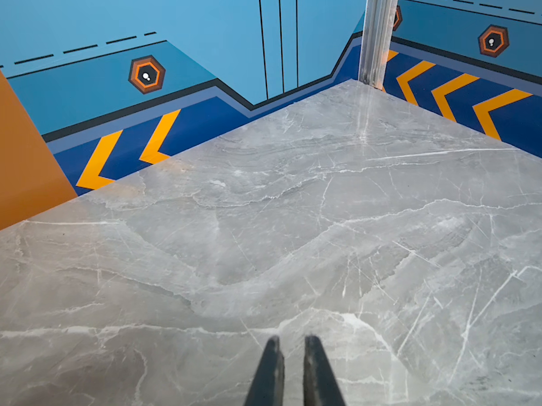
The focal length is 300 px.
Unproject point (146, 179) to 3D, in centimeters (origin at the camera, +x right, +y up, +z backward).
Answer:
(-16.8, 3.2, -42.5)

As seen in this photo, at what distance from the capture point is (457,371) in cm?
23.3

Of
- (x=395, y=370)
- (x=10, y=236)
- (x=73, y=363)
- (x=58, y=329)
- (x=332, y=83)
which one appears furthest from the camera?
(x=332, y=83)

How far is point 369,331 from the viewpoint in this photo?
260 mm

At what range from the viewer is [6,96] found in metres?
0.333

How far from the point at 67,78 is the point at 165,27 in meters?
0.127

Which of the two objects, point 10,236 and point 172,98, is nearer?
point 10,236

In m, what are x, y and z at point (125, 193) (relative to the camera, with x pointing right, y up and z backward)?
(-0.187, 0.013, -0.409)

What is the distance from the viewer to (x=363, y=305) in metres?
0.276

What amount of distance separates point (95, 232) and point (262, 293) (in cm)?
21.1

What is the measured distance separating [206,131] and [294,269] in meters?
0.287

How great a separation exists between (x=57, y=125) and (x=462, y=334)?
1.558 ft

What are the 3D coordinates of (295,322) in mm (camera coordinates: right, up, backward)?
(23, -98, -272)

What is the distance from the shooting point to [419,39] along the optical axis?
541mm

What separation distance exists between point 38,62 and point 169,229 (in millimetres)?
215

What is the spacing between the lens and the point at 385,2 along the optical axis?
0.542 metres

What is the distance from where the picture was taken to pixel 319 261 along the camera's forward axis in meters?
0.312

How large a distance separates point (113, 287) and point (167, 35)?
0.292 m

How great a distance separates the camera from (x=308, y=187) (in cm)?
39.2

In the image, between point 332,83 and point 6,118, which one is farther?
point 332,83

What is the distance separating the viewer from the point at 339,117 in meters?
0.508

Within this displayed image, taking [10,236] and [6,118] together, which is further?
[10,236]

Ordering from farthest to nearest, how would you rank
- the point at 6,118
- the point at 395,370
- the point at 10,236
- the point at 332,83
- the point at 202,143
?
1. the point at 332,83
2. the point at 202,143
3. the point at 10,236
4. the point at 6,118
5. the point at 395,370
